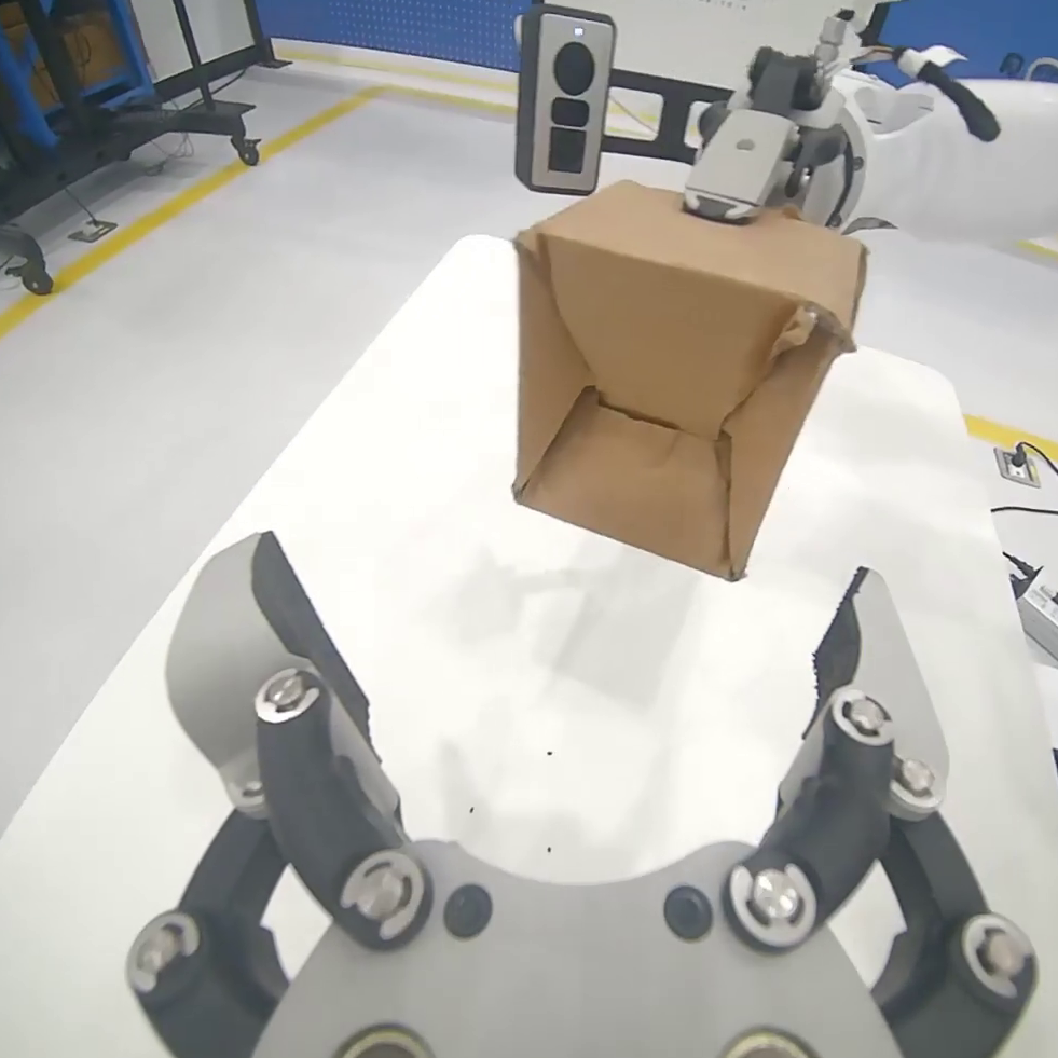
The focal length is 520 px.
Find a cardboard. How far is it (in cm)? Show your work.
Position in the image: (681, 343)
Edge pixels: (520, 312), (806, 414)
Apparent size = sqrt((806 - 520)^2 + (414 - 312)^2) = 304 px
True size: about 7.4 cm
Distance = focal length * true size / apparent size = 520 * 7.4 / 304 = 12.7 cm
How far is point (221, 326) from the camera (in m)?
1.36
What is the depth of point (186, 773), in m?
0.26
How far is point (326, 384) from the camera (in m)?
1.28
